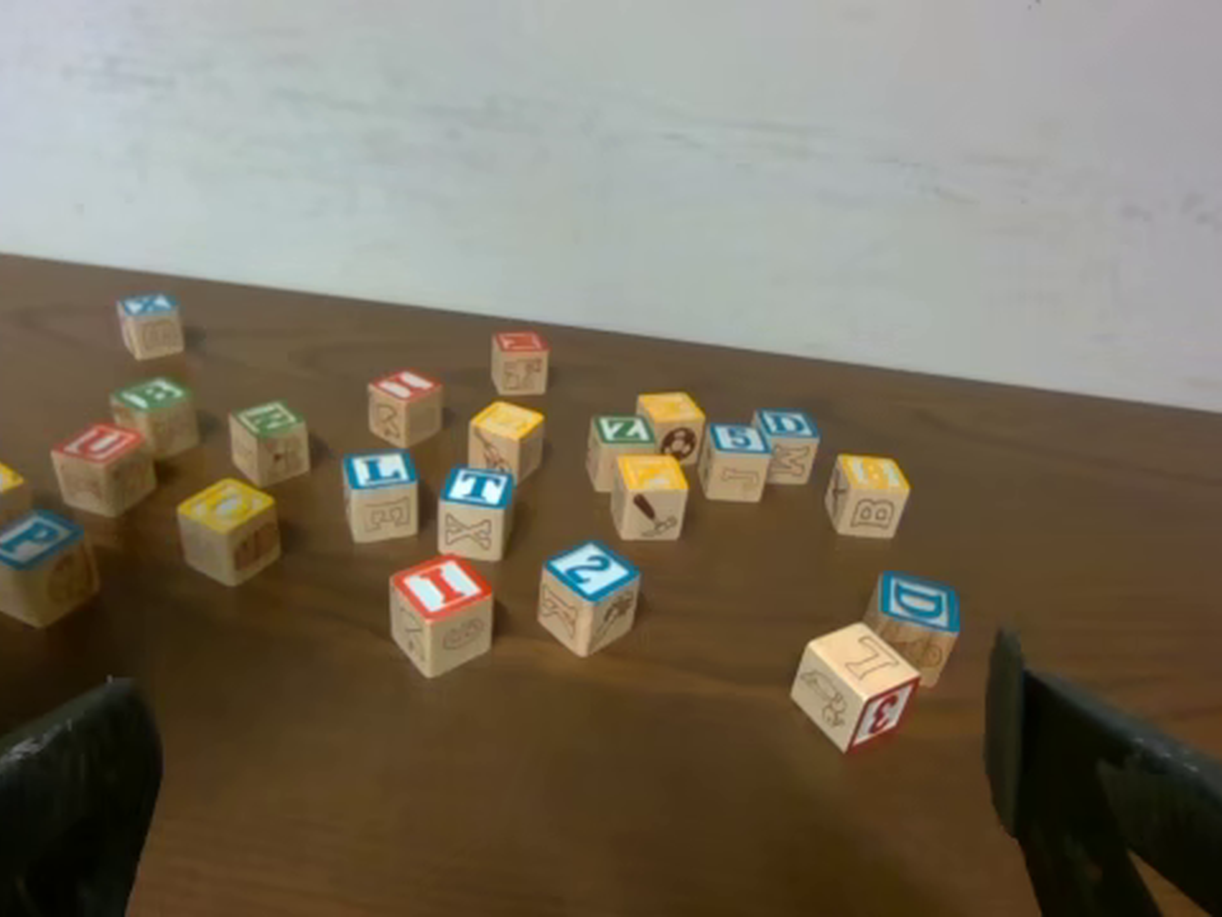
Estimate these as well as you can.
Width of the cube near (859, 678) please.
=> 45 millimetres
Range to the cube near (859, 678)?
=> 297 millimetres
